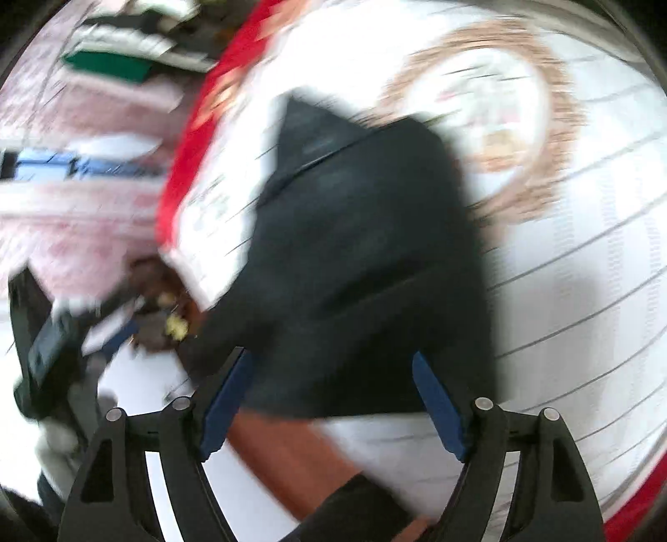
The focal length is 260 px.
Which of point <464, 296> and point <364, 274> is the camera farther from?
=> Point <364, 274>
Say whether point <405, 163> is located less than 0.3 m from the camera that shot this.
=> Yep
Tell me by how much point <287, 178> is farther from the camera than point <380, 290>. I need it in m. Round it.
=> Approximately 0.04 m
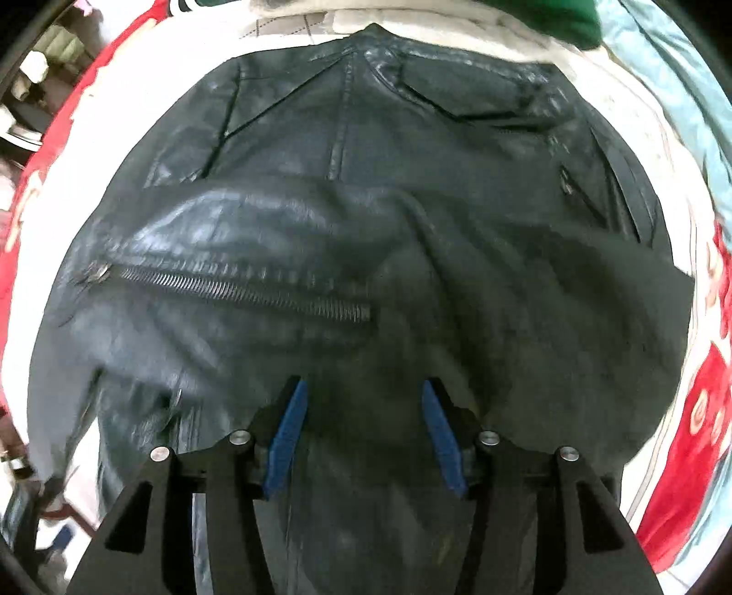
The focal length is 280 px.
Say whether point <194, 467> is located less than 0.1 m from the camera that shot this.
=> Yep
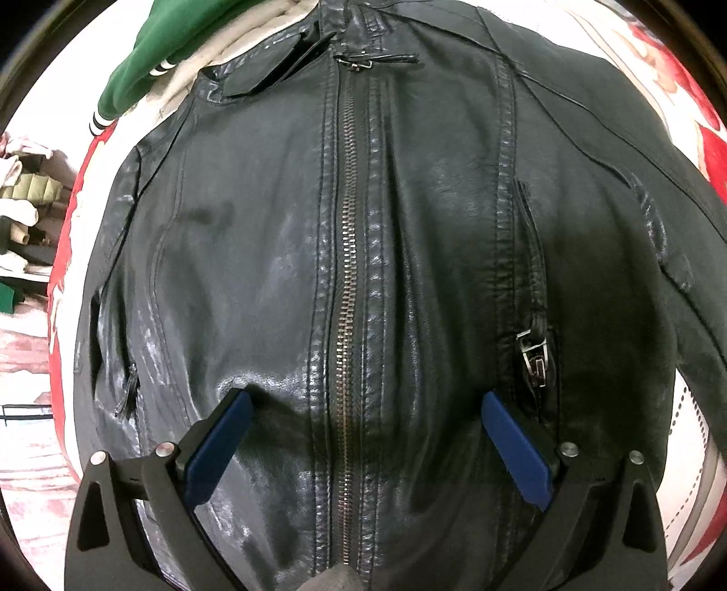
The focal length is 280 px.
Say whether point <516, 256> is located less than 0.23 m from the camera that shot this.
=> Yep
